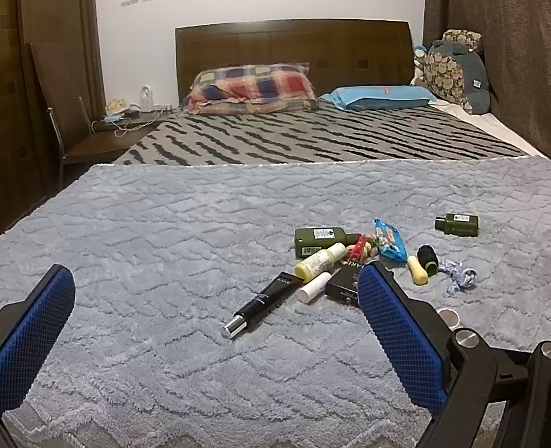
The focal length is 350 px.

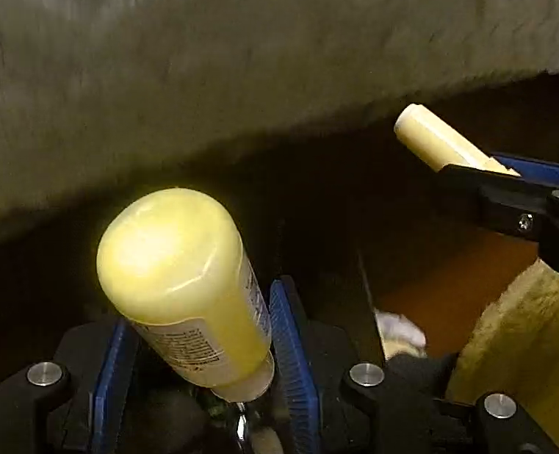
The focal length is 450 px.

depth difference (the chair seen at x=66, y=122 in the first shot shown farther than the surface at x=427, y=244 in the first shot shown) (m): 0.91
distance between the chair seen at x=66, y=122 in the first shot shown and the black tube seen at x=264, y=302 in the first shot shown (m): 1.56
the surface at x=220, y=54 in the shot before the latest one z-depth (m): 1.85
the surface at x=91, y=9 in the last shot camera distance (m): 0.11
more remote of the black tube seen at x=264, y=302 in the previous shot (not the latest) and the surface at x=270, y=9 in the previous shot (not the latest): surface at x=270, y=9 in the previous shot (not the latest)
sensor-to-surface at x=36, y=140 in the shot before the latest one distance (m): 1.35
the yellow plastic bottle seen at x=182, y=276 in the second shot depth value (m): 0.09
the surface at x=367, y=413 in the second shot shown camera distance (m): 0.08
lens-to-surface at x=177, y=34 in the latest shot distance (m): 0.14
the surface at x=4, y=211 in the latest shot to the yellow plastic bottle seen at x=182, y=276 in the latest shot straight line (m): 0.14
